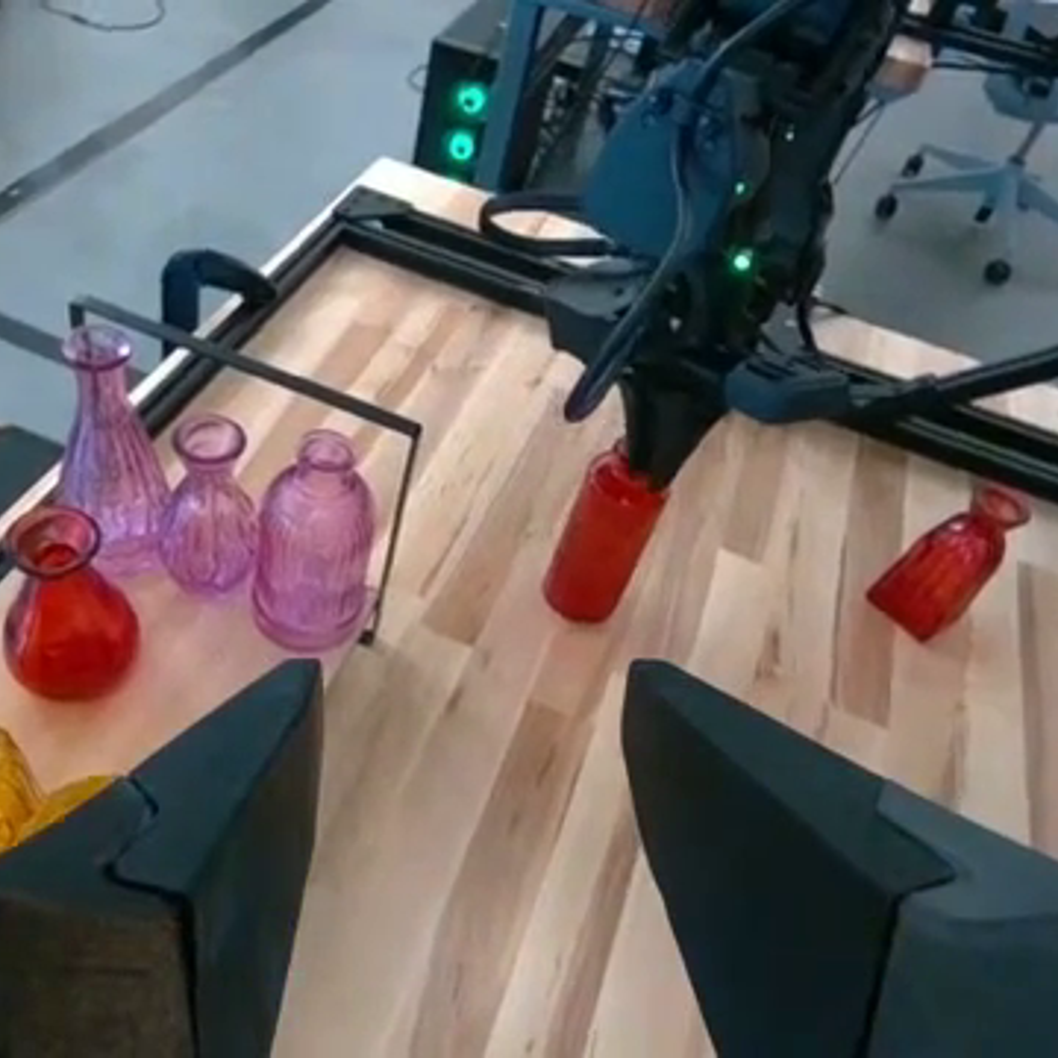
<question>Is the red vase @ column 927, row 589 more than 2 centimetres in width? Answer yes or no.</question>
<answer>Yes</answer>
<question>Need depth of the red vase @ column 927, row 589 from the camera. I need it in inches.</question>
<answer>25.6</answer>
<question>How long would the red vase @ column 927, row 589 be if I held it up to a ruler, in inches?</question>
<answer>4.5</answer>
